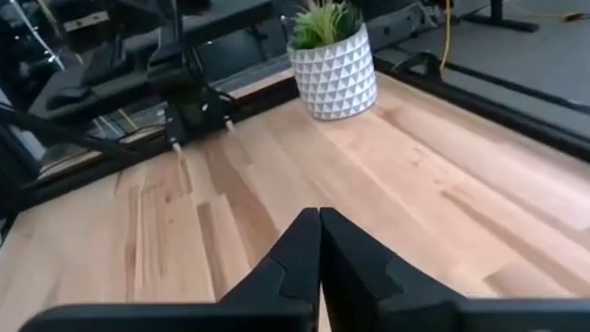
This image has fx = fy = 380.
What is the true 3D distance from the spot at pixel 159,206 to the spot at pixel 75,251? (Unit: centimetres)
around 12.7 centimetres

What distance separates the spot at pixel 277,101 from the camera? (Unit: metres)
around 0.779 metres

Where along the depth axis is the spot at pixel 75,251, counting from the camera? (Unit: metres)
around 0.519 metres

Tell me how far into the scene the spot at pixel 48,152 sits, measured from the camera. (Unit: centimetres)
around 74.3 centimetres

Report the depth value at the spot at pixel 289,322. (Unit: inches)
around 1.4 inches

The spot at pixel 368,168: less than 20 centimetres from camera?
no

